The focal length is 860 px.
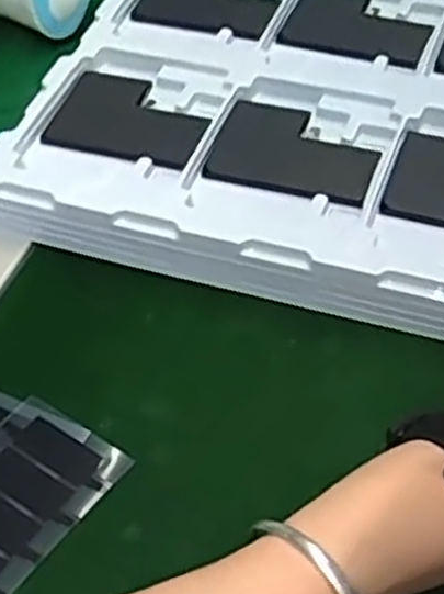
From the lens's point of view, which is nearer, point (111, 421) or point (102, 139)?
point (111, 421)

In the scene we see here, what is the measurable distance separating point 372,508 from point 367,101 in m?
0.299

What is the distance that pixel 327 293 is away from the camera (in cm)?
43.5

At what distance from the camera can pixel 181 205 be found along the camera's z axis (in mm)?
456

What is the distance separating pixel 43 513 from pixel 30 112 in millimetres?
249

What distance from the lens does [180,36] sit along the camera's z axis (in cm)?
58.2

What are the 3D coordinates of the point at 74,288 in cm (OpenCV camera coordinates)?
(-8.0, -0.4, 47.4)

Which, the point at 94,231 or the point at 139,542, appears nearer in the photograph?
the point at 139,542

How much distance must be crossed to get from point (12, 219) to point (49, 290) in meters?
0.044

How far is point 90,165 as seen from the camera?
0.491 metres

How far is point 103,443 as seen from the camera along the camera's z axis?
0.392 metres

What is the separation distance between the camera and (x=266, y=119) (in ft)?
1.701

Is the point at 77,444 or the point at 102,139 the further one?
the point at 102,139

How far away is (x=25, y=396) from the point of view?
41.4 centimetres

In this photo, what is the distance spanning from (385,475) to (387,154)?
0.816 feet

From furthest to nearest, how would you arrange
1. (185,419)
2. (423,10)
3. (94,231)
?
1. (423,10)
2. (94,231)
3. (185,419)

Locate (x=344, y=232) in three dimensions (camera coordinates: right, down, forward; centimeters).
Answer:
(6.2, -3.2, 44.1)

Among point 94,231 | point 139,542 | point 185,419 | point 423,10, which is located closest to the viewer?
point 139,542

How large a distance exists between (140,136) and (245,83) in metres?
0.071

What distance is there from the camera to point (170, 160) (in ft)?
1.615

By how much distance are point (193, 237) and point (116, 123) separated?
0.369ft

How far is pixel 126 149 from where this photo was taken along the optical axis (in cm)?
50.4

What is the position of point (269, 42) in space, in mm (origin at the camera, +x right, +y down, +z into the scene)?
(29, -155, 561)
